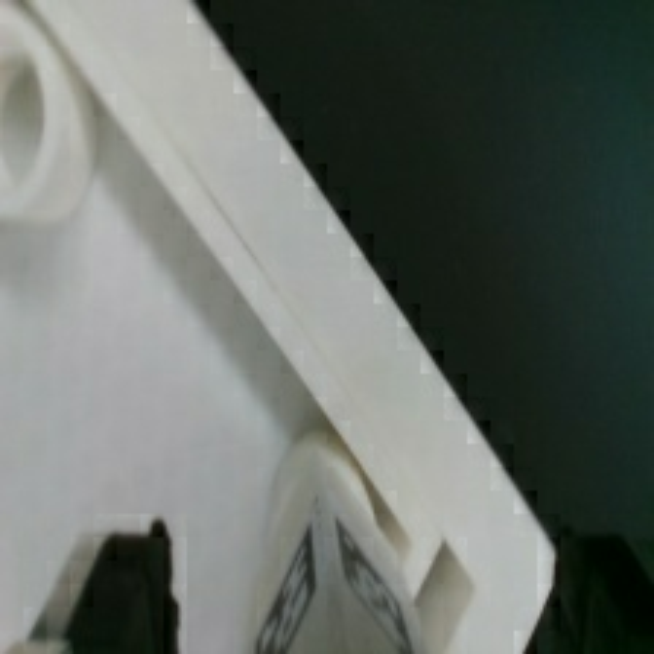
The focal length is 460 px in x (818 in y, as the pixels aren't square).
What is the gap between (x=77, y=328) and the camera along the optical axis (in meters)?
0.148

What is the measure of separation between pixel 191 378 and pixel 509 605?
0.350ft

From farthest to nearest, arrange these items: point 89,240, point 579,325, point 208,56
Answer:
1. point 579,325
2. point 89,240
3. point 208,56

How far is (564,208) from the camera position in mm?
166

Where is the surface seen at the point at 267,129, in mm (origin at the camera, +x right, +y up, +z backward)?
(-18, 29, -125)

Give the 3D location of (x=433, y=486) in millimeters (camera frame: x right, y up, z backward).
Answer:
(30, -27, -134)

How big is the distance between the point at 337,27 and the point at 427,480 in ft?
0.288

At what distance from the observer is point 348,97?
0.156m

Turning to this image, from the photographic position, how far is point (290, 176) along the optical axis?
126 millimetres

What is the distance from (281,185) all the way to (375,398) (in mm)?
43

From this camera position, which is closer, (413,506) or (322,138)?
(413,506)

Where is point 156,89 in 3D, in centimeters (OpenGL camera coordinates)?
(-4.7, 3.5, -12.4)

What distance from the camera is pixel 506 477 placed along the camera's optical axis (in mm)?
140

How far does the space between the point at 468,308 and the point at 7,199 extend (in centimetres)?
14.4

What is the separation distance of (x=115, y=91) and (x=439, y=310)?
0.355 feet

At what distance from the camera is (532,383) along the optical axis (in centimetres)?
16.8

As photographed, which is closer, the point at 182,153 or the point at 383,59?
the point at 182,153

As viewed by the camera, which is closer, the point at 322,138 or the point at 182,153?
the point at 182,153

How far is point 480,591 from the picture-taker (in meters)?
0.137

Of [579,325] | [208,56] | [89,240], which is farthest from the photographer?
[579,325]

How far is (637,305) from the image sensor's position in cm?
17.0

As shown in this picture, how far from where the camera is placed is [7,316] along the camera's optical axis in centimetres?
14.6

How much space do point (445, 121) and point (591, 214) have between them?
5.7 cm
